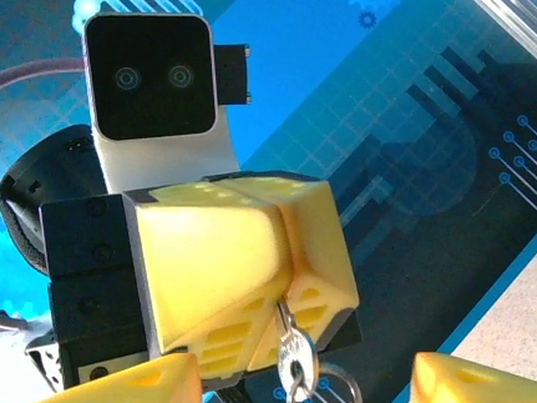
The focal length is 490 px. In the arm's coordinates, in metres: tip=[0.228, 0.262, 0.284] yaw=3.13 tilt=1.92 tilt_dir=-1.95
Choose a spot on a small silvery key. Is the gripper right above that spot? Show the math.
Small silvery key: at (294, 357)
Going straight down, the gripper lands at: (305, 378)
Error right in the picture ≈ 0.000 m
Error up in the picture ≈ 0.006 m
Picture right, in the arm's axes = (cos(yaw), sin(yaw)) = (cos(3.13), sin(3.13)) = (-1.000, 0.012)
Picture up, in the arm's axes = (-sin(yaw), cos(yaw)) = (-0.012, -1.000)
Move = error right × picture right + error up × picture up = 0.000 × (-1.000, 0.012) + 0.006 × (-0.012, -1.000) = (0.000, -0.006) m
Goal = tip + move = (0.228, 0.262) + (0.000, -0.006) = (0.228, 0.256) m
Distance to move = √(0.000² + (-0.006)²) = 0.006 m
Lined up (within 0.02 m)? 0.006 < 0.02, so yes
